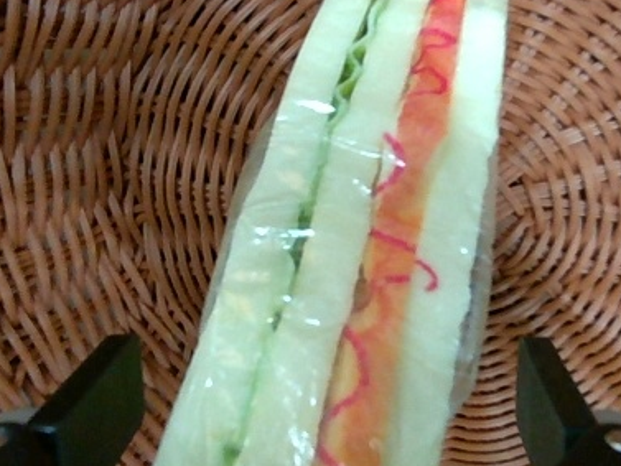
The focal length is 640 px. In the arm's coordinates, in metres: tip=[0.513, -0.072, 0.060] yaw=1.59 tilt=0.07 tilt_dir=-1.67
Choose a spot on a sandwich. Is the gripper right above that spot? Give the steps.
Sandwich: at (359, 285)
Going straight down, the gripper lands at: (334, 349)
Gap right in the image ~ 0.011 m
Gap up in the image ~ 0.031 m
Image right, in the arm's axes = (cos(yaw), sin(yaw)) = (cos(1.59), sin(1.59)) = (-0.019, 1.000)
Image up, in the arm's axes = (-sin(yaw), cos(yaw)) = (-1.000, -0.019)
Move = gap right * image right + gap up * image up = 0.011 * (-0.019, 1.000) + 0.031 * (-1.000, -0.019) = (-0.031, 0.010) m
New position = tip + move = (0.513, -0.072) + (-0.031, 0.010) = (0.482, -0.062) m
Distance to move = sqrt((-0.031)**2 + 0.010**2) = 0.033 m
Lined up (within 0.02 m)? 0.033 >= 0.02, so no
